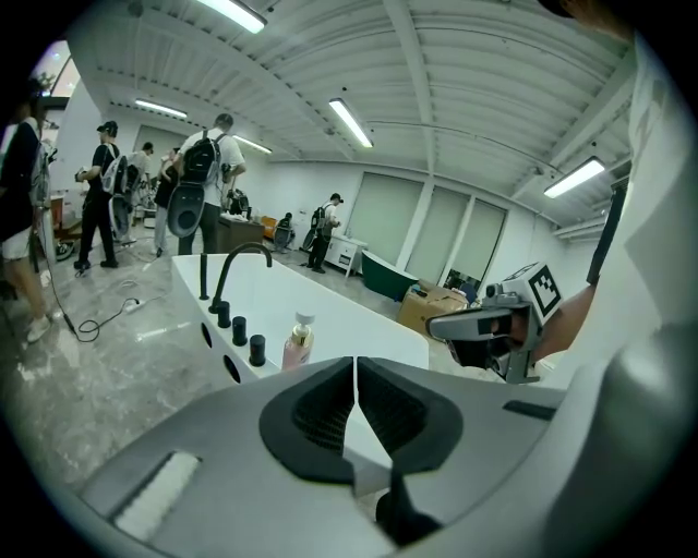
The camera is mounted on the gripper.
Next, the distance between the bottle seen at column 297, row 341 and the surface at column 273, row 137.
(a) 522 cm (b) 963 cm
(a) 522 cm
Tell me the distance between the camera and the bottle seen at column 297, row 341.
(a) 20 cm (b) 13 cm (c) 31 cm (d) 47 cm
(c) 31 cm
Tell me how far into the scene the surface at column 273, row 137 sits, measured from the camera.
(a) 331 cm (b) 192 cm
(a) 331 cm
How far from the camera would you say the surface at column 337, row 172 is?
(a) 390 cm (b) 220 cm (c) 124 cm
(a) 390 cm
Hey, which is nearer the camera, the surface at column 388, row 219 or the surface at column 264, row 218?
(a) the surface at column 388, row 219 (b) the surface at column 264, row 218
(a) the surface at column 388, row 219
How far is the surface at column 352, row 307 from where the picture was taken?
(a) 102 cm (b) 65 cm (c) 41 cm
(a) 102 cm
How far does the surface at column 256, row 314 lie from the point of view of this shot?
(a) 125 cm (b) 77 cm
(a) 125 cm
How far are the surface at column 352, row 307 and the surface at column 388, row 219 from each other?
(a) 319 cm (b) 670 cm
(a) 319 cm
